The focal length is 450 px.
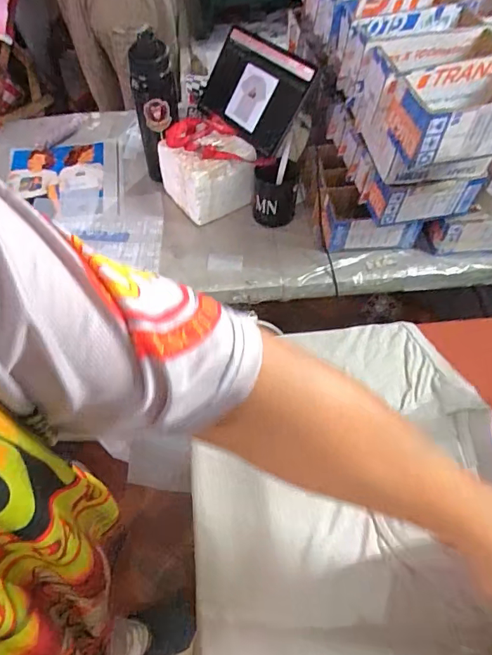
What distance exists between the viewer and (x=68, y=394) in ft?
0.717

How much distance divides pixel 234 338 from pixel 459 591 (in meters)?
0.330

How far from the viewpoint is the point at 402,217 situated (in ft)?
2.498

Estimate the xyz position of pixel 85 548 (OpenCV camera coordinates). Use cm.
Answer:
(-14.1, 19.6, 37.1)

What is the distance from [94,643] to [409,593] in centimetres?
42.3

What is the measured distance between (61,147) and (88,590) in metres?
0.953

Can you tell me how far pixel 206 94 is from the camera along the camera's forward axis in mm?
945

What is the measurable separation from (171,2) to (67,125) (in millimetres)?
557

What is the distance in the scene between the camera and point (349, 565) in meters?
0.418

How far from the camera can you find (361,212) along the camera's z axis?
2.607 feet

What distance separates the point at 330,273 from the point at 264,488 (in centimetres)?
44.6

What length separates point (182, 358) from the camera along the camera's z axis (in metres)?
0.235

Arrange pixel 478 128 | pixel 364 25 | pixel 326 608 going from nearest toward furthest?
pixel 326 608 → pixel 478 128 → pixel 364 25

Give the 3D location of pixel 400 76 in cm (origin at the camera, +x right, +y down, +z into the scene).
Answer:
(18.3, -30.2, 58.7)

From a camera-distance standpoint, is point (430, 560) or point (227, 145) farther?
point (227, 145)

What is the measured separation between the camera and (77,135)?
43.13 inches

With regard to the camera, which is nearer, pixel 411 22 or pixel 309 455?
pixel 309 455

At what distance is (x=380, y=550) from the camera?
42.5 cm

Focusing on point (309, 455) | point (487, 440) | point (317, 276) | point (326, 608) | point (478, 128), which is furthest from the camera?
point (317, 276)

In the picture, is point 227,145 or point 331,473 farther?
point 227,145

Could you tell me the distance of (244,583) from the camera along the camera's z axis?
0.413 m

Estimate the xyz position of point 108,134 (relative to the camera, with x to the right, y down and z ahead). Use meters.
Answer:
(-0.340, -0.462, 1.089)

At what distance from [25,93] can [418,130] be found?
239.9 centimetres
